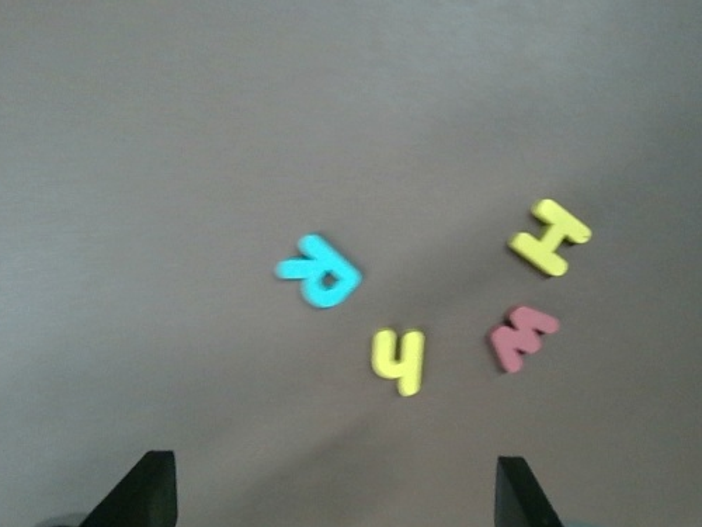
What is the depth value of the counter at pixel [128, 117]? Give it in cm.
25.3 centimeters
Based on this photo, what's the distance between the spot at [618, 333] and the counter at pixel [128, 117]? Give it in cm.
26.8 centimeters
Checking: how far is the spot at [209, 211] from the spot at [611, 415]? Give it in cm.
23.8 centimeters
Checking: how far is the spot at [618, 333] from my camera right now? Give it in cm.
28.5 centimeters
